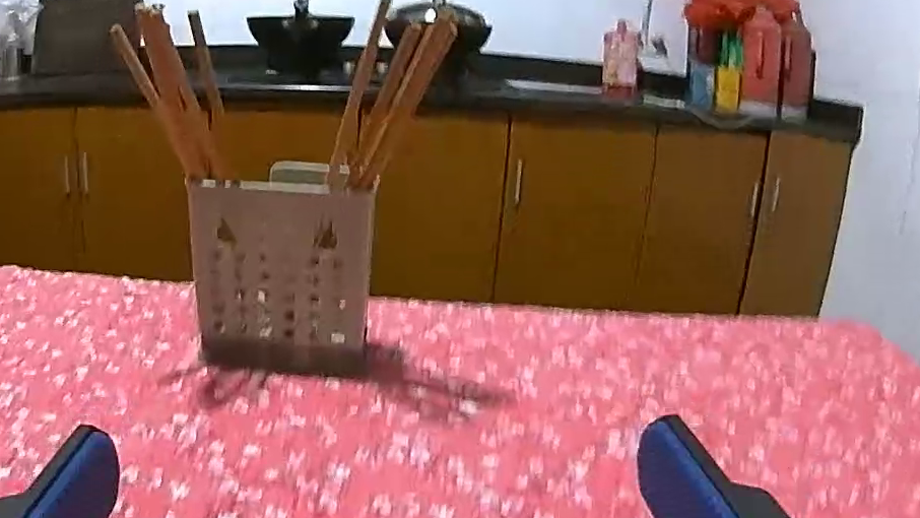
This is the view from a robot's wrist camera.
Prompt: Considering only horizontal position, should the pale perforated holder at (281, 253) be moved right or left to be centred in the frame?
Response: right

Prompt: is a 0.3 meters opening between the fingers wide enough for the pale perforated holder at (281, 253)?
Response: yep

